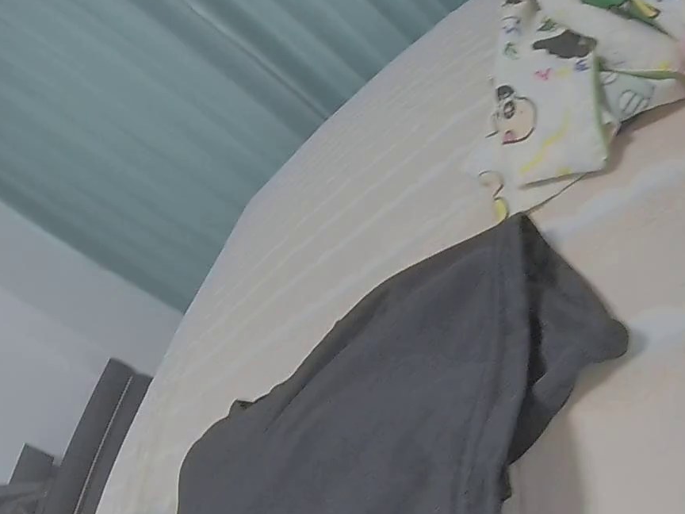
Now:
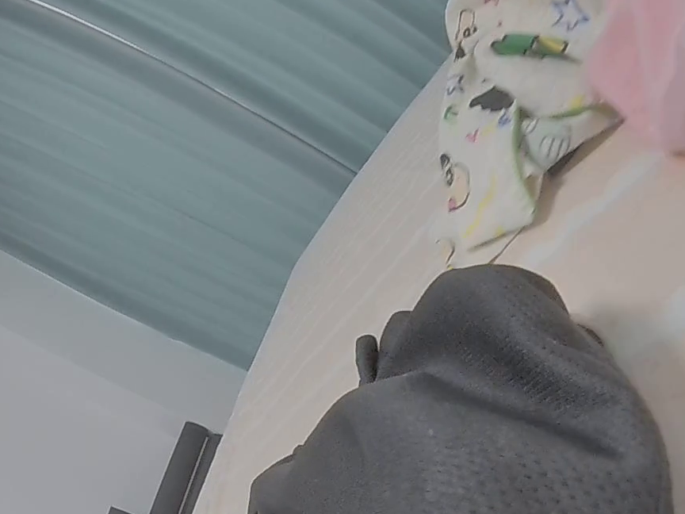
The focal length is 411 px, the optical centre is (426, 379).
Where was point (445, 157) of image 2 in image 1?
[506, 89]
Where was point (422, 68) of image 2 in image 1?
[418, 24]
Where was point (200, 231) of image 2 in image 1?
[154, 157]
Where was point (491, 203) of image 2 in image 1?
[560, 141]
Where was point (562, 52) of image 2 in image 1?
[651, 19]
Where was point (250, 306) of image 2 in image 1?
[193, 245]
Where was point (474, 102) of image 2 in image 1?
[538, 45]
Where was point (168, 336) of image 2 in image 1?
[102, 267]
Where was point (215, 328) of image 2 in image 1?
[153, 264]
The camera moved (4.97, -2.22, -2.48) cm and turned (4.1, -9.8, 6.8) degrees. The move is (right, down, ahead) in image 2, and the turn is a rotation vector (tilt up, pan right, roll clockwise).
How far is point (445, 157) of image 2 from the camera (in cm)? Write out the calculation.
In image 1: (506, 89)
Lens distortion: too large to triangulate
Depth ≈ 22.9 cm
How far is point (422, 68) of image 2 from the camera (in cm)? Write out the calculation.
In image 1: (418, 24)
Lens distortion: too large to triangulate
Depth ≈ 122.7 cm
